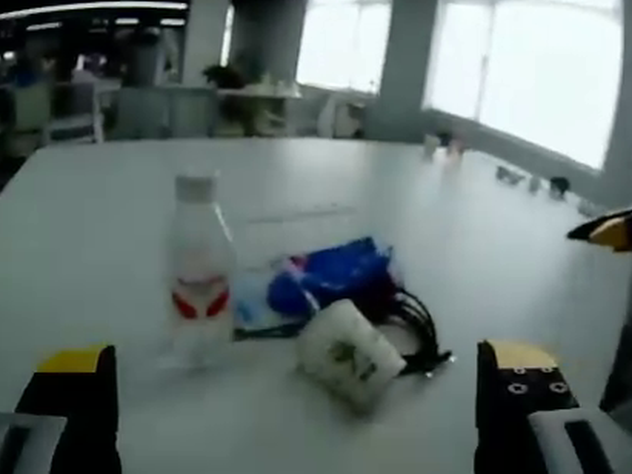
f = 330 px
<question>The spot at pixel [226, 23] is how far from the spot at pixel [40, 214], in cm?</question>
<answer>about 587.5 centimeters</answer>
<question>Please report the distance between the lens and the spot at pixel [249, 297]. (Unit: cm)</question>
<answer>about 36.3 centimeters</answer>
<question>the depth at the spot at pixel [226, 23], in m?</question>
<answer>about 4.794 meters</answer>
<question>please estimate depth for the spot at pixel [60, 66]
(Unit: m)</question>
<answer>about 1.692 meters</answer>
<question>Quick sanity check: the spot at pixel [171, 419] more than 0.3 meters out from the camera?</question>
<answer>no</answer>
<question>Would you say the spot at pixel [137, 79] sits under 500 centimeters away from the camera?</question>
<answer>yes</answer>
